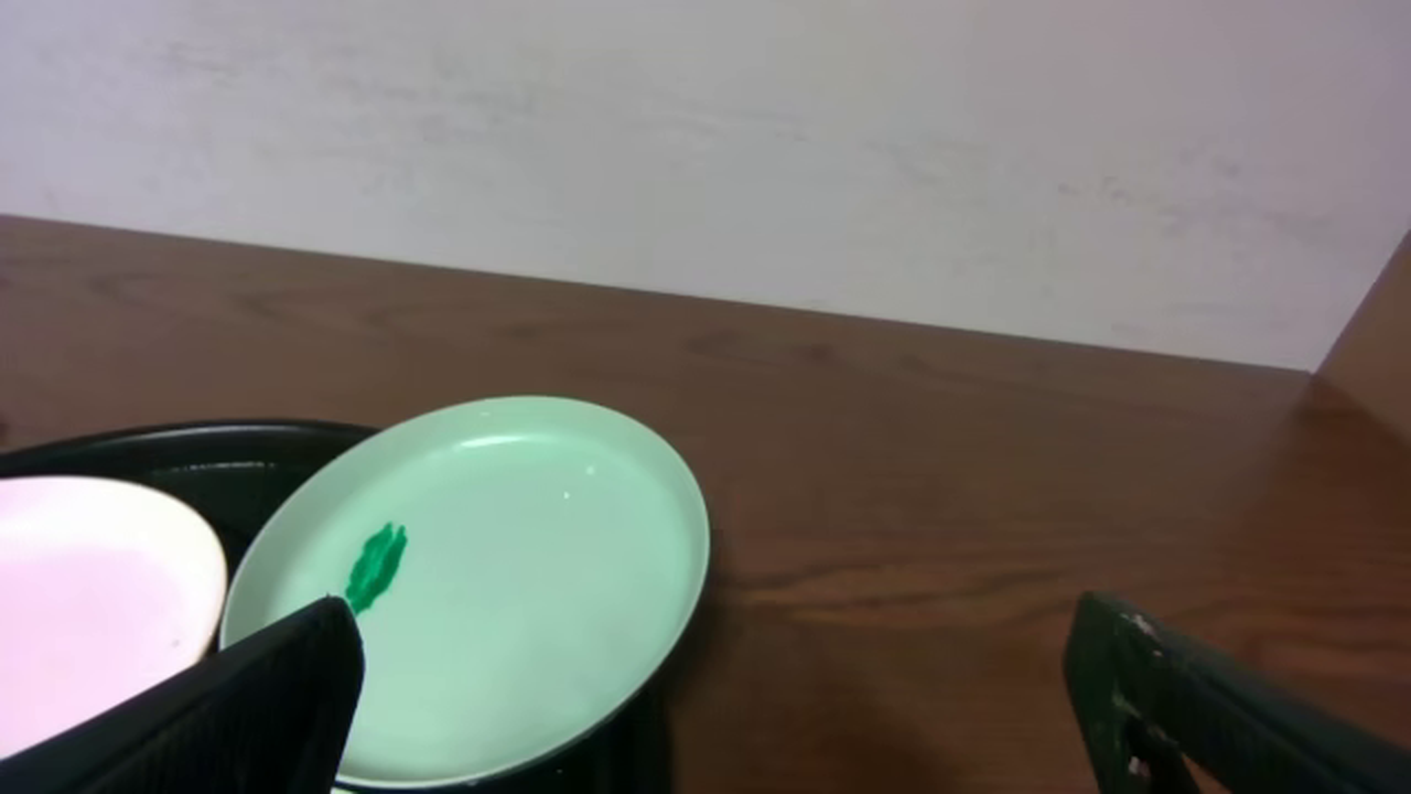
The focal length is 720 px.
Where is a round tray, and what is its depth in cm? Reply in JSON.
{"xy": [265, 455], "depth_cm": 35.7}
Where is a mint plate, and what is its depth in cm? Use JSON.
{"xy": [508, 574], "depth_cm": 29.7}
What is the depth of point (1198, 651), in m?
0.074
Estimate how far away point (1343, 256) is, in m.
0.533
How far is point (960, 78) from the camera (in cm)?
49.2
